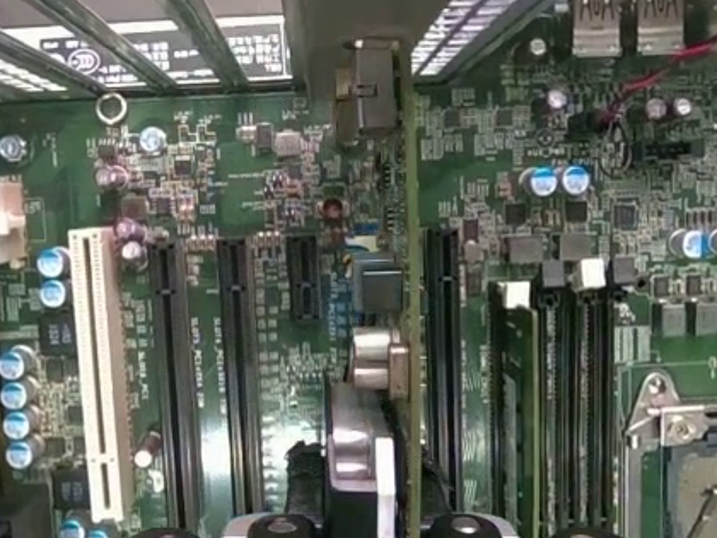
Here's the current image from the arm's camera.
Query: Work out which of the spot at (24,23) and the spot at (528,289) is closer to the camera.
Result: The spot at (24,23)
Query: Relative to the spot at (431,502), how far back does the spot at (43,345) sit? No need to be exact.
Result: 3 in
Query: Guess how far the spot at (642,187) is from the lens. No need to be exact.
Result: 8 in
